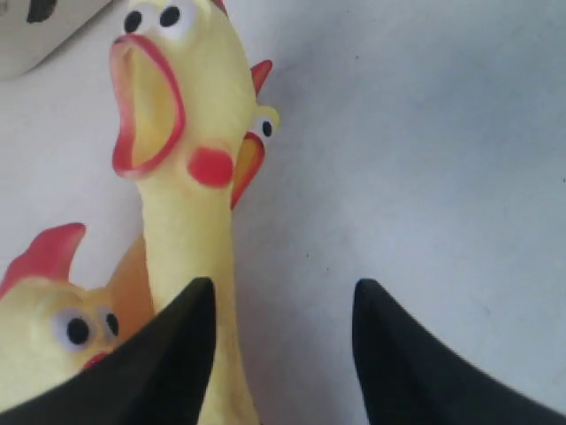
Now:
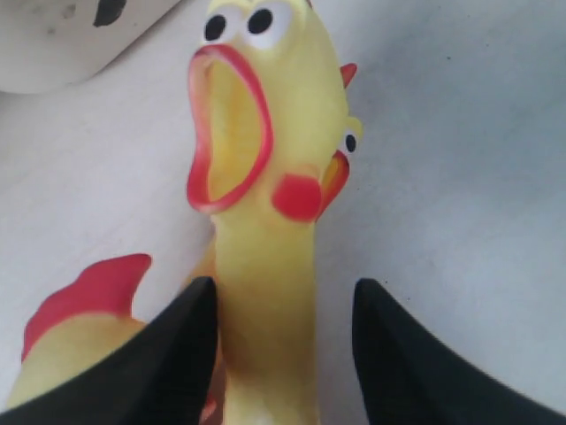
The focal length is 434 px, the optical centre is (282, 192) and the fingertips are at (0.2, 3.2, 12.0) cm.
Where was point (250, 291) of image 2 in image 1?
[174, 251]
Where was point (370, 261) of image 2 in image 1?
[294, 237]
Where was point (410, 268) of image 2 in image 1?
[329, 241]
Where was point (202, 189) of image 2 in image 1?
[126, 158]
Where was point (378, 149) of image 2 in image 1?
[296, 137]
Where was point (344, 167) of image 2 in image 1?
[260, 149]
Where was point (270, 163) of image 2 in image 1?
[183, 136]
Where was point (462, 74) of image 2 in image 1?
[369, 71]
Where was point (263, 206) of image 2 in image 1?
[180, 175]
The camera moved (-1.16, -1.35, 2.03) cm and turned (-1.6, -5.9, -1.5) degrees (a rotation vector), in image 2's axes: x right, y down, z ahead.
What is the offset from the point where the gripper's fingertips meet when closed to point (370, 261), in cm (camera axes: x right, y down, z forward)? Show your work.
Same point in image 1: (294, 237)
Lens distortion: small
Without the rotation = (294, 237) rotated by (1.6, 5.9, 1.5) degrees = (338, 226)
Disparity in y = 226 − 261 = -35 px
Pixels from centre = 226 − 192 = 34 px
Depth = (focal length × move down − pixels from centre × move ahead) ÷ disparity = (434 × (-1.35) − 34 × 2.03) ÷ (-35) = (-585.9 − 69.02) ÷ (-35) = -654.92 ÷ (-35) = 18.7 cm
Right of the camera = (x − centre x) × depth ÷ focal length = (370 − 282) × 18.7 ÷ 434 = 3.8 cm
Down from the camera = (y − centre y) × depth ÷ focal length = (261 − 192) × 18.7 ÷ 434 = 3.0 cm
Offset = (right, down, depth) − fingertips = (3.8, 3.0, 18.7) − (0.2, 3.2, 12.0) = (3.6, -0.2, 6.7) cm
Between the fingers? no
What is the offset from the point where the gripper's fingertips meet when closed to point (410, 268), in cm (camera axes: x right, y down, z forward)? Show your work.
Same point in image 1: (329, 241)
Lens distortion: small
Without the rotation = (329, 241) rotated by (1.6, 5.9, 1.5) degrees = (374, 231)
Disparity in y = 231 − 268 = -37 px
Pixels from centre = 231 − 192 = 39 px
Depth = (focal length × move down − pixels from centre × move ahead) ÷ disparity = (434 × (-1.35) − 39 × 2.03) ÷ (-37) = (-585.9 − 79.17) ÷ (-37) = -665.07 ÷ (-37) = 18.0 cm
Right of the camera = (x − centre x) × depth ÷ focal length = (410 − 282) × 18.0 ÷ 434 = 5.3 cm
Down from the camera = (y − centre y) × depth ÷ focal length = (268 − 192) × 18.0 ÷ 434 = 3.2 cm
Offset = (right, down, depth) − fingertips = (5.3, 3.2, 18.0) − (0.2, 3.2, 12.0) = (5.1, 0.0, 6.0) cm
Between the fingers? no
